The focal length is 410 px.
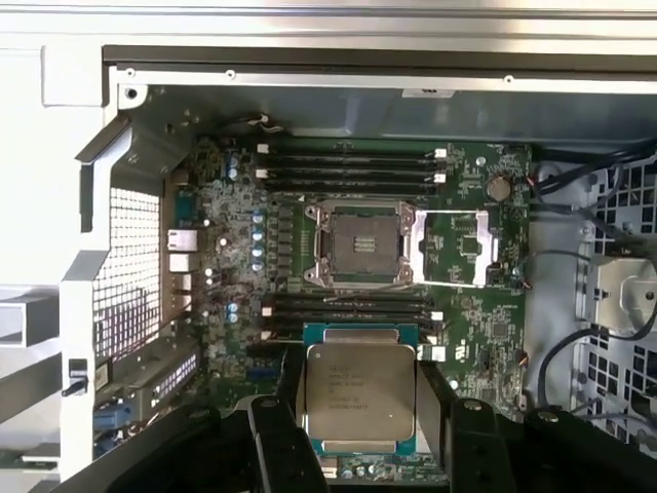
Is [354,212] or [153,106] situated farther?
[354,212]

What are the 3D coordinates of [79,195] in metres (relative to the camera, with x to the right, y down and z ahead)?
(-0.136, -0.030, 0.218)

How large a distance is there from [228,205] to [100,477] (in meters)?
0.290

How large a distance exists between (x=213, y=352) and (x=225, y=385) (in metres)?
0.031

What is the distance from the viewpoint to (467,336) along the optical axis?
1.177 feet

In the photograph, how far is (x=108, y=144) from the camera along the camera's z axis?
21.6 cm

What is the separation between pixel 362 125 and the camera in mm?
317

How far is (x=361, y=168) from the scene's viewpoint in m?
0.350

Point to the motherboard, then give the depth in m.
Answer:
[472,307], 0.357 m

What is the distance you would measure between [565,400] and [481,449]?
0.360 meters

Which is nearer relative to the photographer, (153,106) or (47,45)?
(47,45)

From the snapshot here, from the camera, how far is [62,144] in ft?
0.676

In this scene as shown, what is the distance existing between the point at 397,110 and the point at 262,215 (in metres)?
0.143

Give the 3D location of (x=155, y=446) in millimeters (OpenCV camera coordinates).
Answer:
(-38, 43, 89)

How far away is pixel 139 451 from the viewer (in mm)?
87

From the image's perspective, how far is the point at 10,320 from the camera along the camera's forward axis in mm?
372

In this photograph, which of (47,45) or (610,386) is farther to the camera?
(610,386)

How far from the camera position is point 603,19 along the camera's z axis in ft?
0.627
